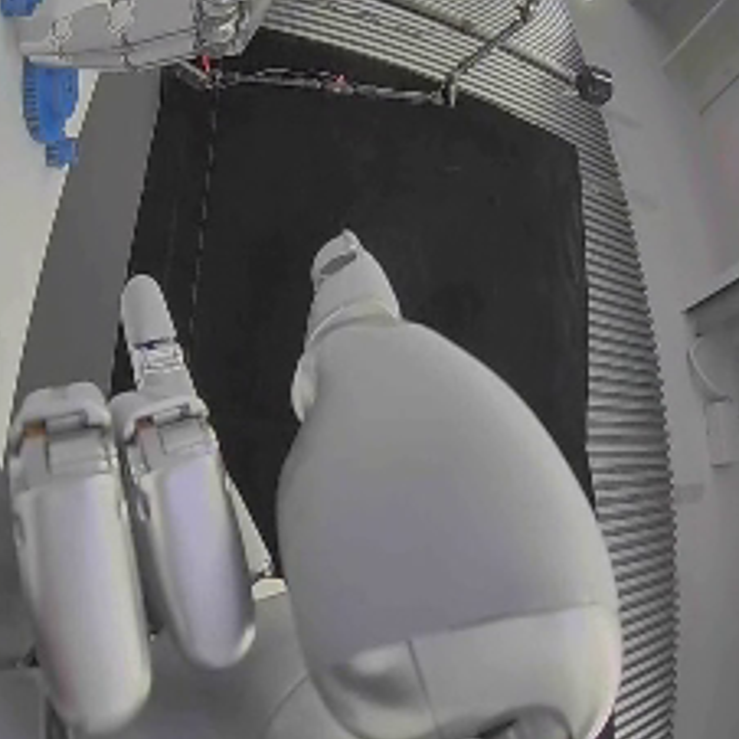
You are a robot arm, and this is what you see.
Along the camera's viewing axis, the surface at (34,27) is 17.0 cm out.
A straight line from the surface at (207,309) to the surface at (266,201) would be 27.9 cm long.
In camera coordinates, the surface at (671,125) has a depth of 226.7 cm.
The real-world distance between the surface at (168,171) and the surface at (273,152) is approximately 28.5 cm.
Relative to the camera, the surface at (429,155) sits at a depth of 129.2 cm.
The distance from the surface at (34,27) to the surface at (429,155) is 123.9 cm.
